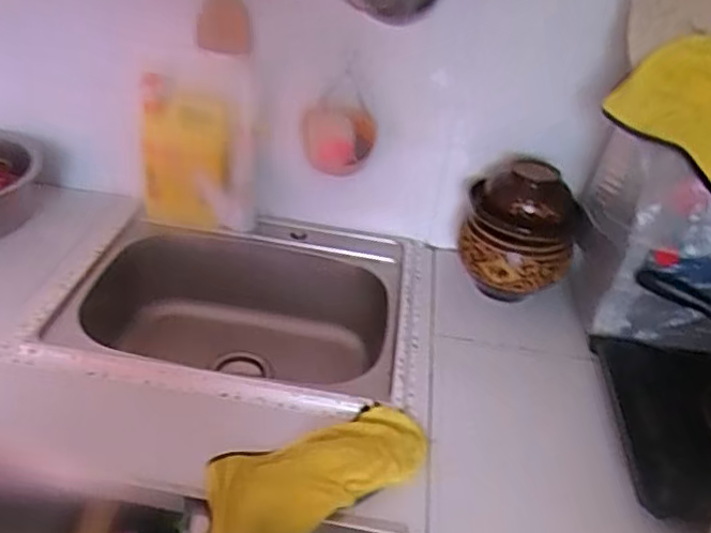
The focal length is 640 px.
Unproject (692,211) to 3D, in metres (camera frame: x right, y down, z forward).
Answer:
(0.389, -0.064, 0.747)

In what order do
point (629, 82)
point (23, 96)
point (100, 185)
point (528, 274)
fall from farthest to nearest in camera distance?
point (100, 185) > point (23, 96) > point (528, 274) > point (629, 82)

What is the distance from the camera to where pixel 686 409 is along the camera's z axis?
0.832m

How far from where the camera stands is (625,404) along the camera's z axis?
0.904 m

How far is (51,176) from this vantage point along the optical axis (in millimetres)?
1217

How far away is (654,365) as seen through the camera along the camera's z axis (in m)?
0.910

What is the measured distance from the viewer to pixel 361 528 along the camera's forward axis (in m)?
0.696

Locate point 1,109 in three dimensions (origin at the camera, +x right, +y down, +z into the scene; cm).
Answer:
(-64.8, -28.7, 115.4)

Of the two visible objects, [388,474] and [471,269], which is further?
[471,269]

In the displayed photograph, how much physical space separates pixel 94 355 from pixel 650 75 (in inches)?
31.65

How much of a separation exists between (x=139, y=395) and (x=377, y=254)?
0.497 metres

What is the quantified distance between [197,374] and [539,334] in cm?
52.9

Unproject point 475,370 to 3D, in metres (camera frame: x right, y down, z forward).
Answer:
(0.182, 0.158, 0.967)

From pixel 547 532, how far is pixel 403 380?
283 mm

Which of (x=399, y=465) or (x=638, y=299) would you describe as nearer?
(x=399, y=465)

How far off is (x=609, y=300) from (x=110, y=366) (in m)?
0.691

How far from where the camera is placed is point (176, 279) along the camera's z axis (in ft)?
3.878

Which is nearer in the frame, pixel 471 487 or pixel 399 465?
pixel 399 465

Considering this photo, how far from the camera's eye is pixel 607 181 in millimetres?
948

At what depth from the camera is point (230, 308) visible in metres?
1.186

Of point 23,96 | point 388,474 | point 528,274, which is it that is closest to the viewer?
point 388,474

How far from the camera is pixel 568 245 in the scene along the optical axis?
39.10 inches

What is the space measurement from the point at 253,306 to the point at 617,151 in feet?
2.196
